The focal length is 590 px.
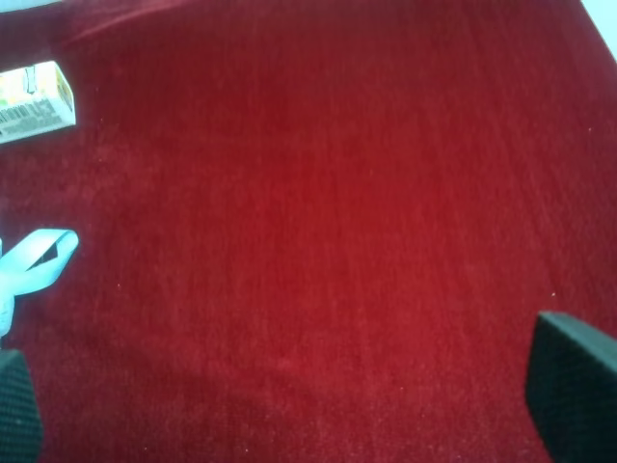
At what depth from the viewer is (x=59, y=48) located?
54.0 cm

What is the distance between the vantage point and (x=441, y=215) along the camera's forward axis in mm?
422

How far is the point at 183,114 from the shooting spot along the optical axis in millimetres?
489

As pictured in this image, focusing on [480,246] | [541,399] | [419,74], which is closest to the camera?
[541,399]

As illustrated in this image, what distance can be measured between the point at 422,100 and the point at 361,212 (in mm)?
120

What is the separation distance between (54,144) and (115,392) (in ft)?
0.725

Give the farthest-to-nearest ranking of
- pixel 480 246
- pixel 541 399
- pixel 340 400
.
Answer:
pixel 480 246
pixel 340 400
pixel 541 399

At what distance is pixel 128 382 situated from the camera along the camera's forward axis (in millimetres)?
373

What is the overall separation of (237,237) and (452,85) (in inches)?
8.62

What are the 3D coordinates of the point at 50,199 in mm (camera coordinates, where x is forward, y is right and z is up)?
(451, -200, 34)

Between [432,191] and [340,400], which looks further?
[432,191]

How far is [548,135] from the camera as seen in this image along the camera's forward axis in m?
0.453

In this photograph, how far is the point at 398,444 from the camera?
0.343m

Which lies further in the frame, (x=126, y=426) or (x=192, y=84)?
(x=192, y=84)

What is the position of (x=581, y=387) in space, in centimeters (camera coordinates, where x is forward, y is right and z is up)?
(9.7, 4.4, -2.3)

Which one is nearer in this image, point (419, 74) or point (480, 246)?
point (480, 246)

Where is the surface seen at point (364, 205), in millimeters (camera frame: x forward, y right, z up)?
(431, 37, 28)

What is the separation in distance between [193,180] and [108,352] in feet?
0.467

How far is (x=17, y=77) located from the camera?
1.500ft

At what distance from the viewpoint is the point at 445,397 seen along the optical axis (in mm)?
355

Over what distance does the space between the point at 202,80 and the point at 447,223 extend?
24.4 cm

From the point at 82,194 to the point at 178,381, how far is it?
0.174 meters

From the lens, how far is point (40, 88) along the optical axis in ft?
1.483
